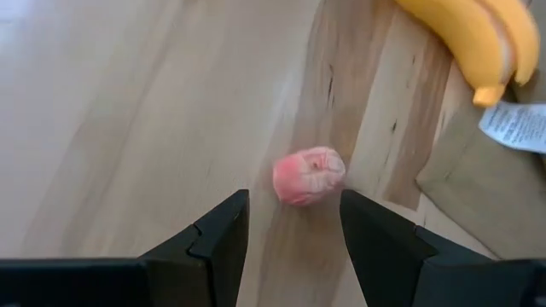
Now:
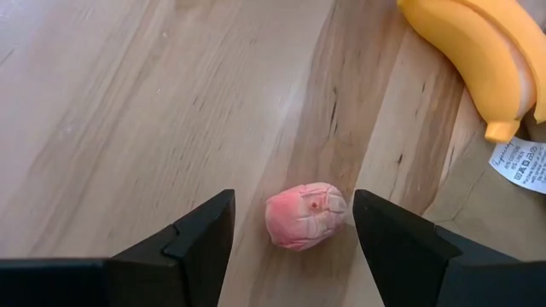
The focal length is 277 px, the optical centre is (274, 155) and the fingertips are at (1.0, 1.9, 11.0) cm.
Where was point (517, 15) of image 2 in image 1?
out of view
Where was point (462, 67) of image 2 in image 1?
[449, 39]
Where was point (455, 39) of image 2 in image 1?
[440, 14]
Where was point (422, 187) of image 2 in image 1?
[417, 151]
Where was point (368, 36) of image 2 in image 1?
[360, 16]
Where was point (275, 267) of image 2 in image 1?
[284, 223]
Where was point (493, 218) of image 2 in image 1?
[484, 177]
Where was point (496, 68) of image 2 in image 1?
[477, 38]
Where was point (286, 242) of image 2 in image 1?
[292, 198]
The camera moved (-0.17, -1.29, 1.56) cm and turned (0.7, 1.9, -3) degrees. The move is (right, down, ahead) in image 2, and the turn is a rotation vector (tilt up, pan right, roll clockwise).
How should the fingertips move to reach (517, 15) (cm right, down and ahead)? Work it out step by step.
In image 1: out of view, so can't triangulate
Estimated depth ≈ 13.2 cm
Right of the camera ≈ 11.7 cm
Down from the camera ≈ -6.8 cm
From the fingertips = (right, down, depth) − fingertips = (11.7, -6.8, 13.2) − (1.0, 1.9, 11.0) = (10.7, -8.7, 2.2) cm
Would closing now pinch that exact spot? no
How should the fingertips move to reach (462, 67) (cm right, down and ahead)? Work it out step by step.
In image 1: (449, 39)
Lens distortion: small
Corrected for the turn = (449, 39) rotated by (-0.7, -1.9, 3) degrees = (441, 54)
Shift in x = 441 − 462 = -21 px
Pixels from centre = 441 − 274 = 167 px
Depth = (focal length × move right − pixels from centre × move ahead) / shift = (277 × (-0.17) − 167 × 1.56) / (-21) = (-47.09 − 260.52) / (-21) = -307.61 / (-21) = 14.6 cm
Right of the camera = (x − centre x) × depth / focal length = (462 − 274) × 14.6 / 277 = 9.9 cm
Down from the camera = (y − centre y) × depth / focal length = (67 − 155) × 14.6 / 277 = -4.6 cm
From the fingertips = (right, down, depth) − fingertips = (9.9, -4.6, 14.6) − (1.0, 1.9, 11.0) = (8.9, -6.5, 3.6) cm
Would closing now pinch that exact spot? no
